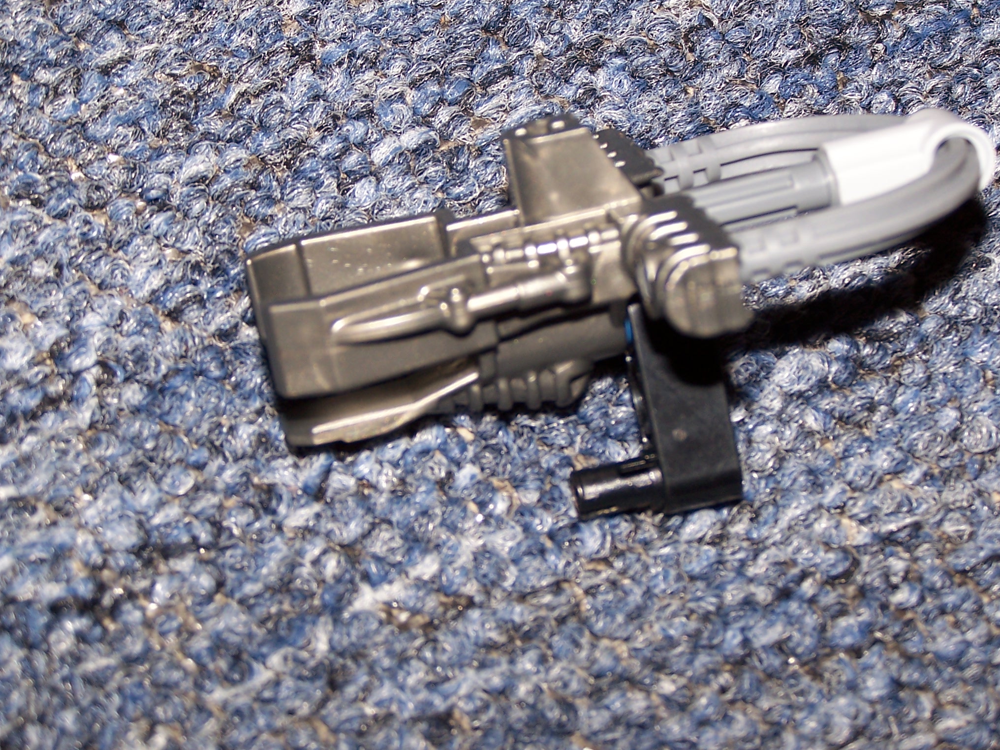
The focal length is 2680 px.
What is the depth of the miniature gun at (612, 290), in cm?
26.3
